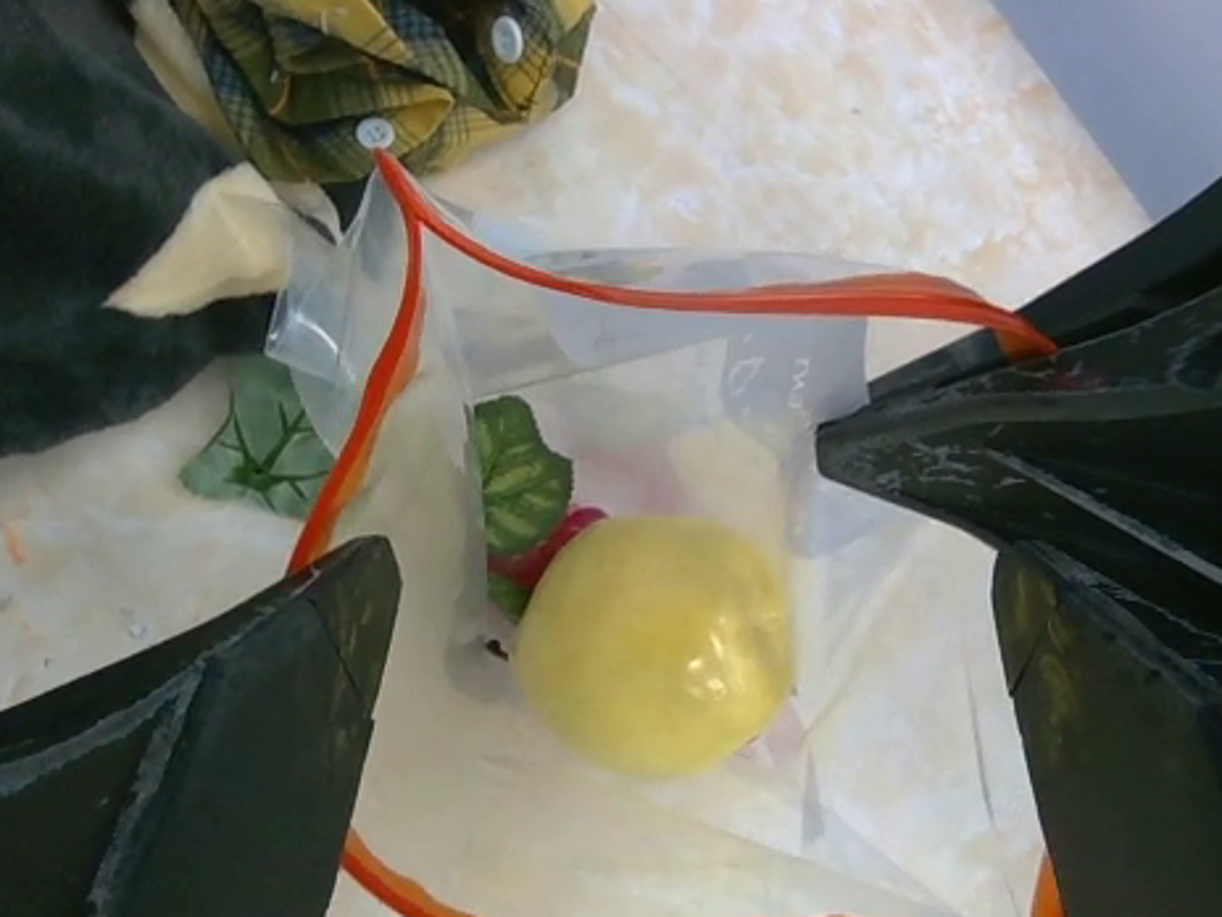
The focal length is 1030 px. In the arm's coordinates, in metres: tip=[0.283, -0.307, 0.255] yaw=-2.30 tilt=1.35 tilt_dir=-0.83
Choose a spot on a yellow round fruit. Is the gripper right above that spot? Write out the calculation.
Yellow round fruit: at (657, 644)
Going straight down, the gripper lands at: (415, 777)
Gap right in the picture ≈ 0.041 m
Gap up in the picture ≈ 0.022 m
Picture right, in the arm's axes = (cos(yaw), sin(yaw)) = (cos(-2.30), sin(-2.30)) = (-0.666, -0.746)
Picture up, in the arm's axes = (-sin(yaw), cos(yaw)) = (0.746, -0.666)
Move = gap right * picture right + gap up * picture up = 0.041 * (-0.666, -0.746) + 0.022 * (0.746, -0.666) = (-0.011, -0.045) m
Target = tip + move = (0.283, -0.307) + (-0.011, -0.045) = (0.272, -0.352) m
Length of the move = sqrt((-0.011)^2 + (-0.045)^2) = 0.046 m
Lined up (within 0.02 m)? 0.046 >= 0.02, so no
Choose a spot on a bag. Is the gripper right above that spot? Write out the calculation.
Bag: at (686, 691)
Going straight down, the gripper lands at: (415, 777)
Gap right in the picture ≈ 0.050 m
Gap up in the picture ≈ 0.010 m
Picture right, in the arm's axes = (cos(yaw), sin(yaw)) = (cos(-2.30), sin(-2.30)) = (-0.666, -0.746)
Picture up, in the arm's axes = (-sin(yaw), cos(yaw)) = (0.746, -0.666)
Move = gap right * picture right + gap up * picture up = 0.050 * (-0.666, -0.746) + 0.010 * (0.746, -0.666) = (-0.026, -0.044) m
Target = tip + move = (0.283, -0.307) + (-0.026, -0.044) = (0.257, -0.351) m
Length of the move = sqrt((-0.026)^2 + (-0.044)^2) = 0.051 m
Lined up (within 0.02 m)? 0.051 >= 0.02, so no
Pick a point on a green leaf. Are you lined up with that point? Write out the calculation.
Green leaf: at (264, 459)
Going straight down, the gripper lands at: (415, 777)
Gap right in the picture ≈ -0.067 m
Gap up in the picture ≈ 0.100 m
Picture right, in the arm's axes = (cos(yaw), sin(yaw)) = (cos(-2.30), sin(-2.30)) = (-0.666, -0.746)
Picture up, in the arm's axes = (-sin(yaw), cos(yaw)) = (0.746, -0.666)
Move = gap right * picture right + gap up * picture up = -0.067 * (-0.666, -0.746) + 0.100 * (0.746, -0.666) = (0.119, -0.017) m
Target = tip + move = (0.283, -0.307) + (0.119, -0.017) = (0.402, -0.324) m
Length of the move = sqrt(0.119^2 + (-0.017)^2) = 0.120 m
Lined up (within 0.02 m)? 0.120 >= 0.02, so no
